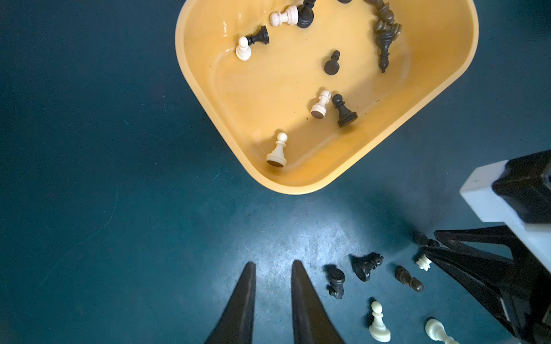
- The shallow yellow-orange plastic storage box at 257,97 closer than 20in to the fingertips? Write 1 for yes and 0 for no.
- 1
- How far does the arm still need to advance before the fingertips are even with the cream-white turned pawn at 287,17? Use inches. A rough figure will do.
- 7in
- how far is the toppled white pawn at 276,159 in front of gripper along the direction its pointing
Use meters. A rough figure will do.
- 0.11m
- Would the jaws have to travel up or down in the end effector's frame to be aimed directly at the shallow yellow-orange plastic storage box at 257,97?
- up
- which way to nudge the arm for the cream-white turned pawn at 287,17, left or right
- right
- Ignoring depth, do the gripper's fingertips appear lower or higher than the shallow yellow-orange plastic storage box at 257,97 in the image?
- lower
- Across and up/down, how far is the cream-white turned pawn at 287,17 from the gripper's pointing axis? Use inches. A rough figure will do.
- right 1in and up 5in
